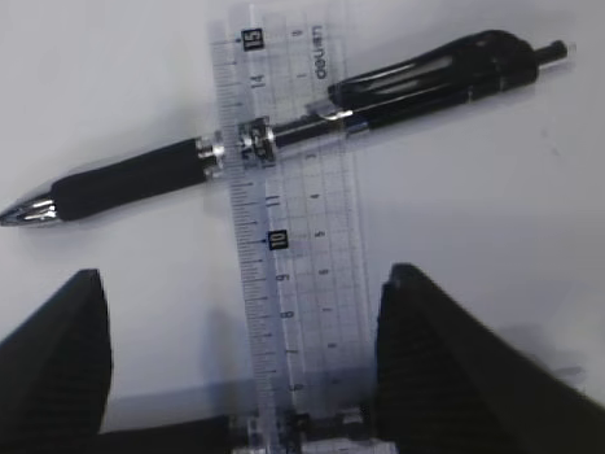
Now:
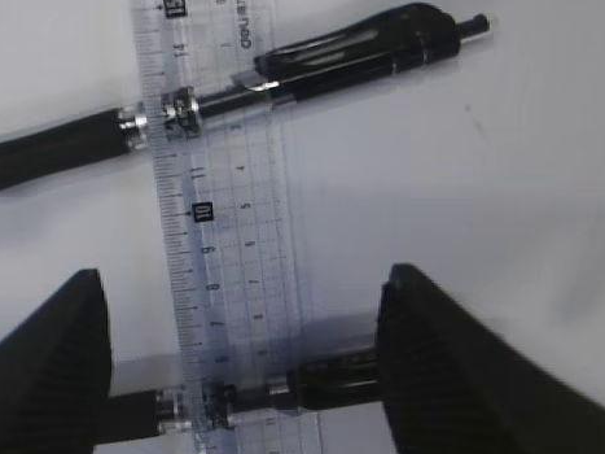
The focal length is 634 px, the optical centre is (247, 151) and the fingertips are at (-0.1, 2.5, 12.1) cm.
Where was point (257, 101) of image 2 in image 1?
[331, 130]
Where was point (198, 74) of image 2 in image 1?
[274, 104]
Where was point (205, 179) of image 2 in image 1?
[280, 207]
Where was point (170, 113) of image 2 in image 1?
[246, 143]
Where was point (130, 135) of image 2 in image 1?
[207, 164]
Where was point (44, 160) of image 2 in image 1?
[127, 188]
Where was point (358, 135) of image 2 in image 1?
[432, 163]
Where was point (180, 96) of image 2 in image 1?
[256, 126]
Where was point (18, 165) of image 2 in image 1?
[103, 193]
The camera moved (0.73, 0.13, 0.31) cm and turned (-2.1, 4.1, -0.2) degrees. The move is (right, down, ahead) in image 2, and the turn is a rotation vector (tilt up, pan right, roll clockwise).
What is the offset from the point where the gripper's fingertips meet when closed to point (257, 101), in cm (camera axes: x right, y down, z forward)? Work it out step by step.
Match in image 1: (331, 130)
Lens distortion: small
With the camera's turn undone = (331, 130) rotated by (2.1, -4.1, 0.2) degrees = (285, 107)
Disparity in x = 285 - 257 = 28 px
Pixels from centre = 285 - 247 = 38 px
Depth = (focal length × move right - pixels from centre × move ahead) / disparity = (634 × 0.73 - 38 × 0.31) / 28 = (462.82 - 11.78) / 28 = 451.04 / 28 = 16.1 cm
Right of the camera = (x - centre x) × depth / focal length = (257 - 247) × 16.1 / 634 = 0.3 cm
Down from the camera = (y - centre y) × depth / focal length = (101 - 151) × 16.1 / 634 = -1.3 cm
From the fingertips = (right, down, depth) - fingertips = (0.3, -1.3, 16.1) - (-0.1, 2.5, 12.1) = (0.4, -3.8, 4.0) cm
Between the fingers? no
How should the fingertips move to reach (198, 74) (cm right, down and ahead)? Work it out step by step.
Match in image 1: (274, 104)
Lens distortion: small
With the camera's turn undone = (274, 104) rotated by (2.1, -4.1, 0.2) degrees = (229, 81)
Disparity in x = 229 - 198 = 31 px
Pixels from centre = 229 - 247 = -18 px
Depth = (focal length × move right - pixels from centre × move ahead) / disparity = (634 × 0.73 - (-18) × 0.31) / 31 = (462.82 - (-5.58)) / 31 = 468.4 / 31 = 15.1 cm
Right of the camera = (x - centre x) × depth / focal length = (198 - 247) × 15.1 / 634 = -1.2 cm
Down from the camera = (y - centre y) × depth / focal length = (74 - 151) × 15.1 / 634 = -1.8 cm
From the fingertips = (right, down, depth) - fingertips = (-1.2, -1.8, 15.1) - (-0.1, 2.5, 12.1) = (-1.1, -4.3, 3.0) cm
Between the fingers? no
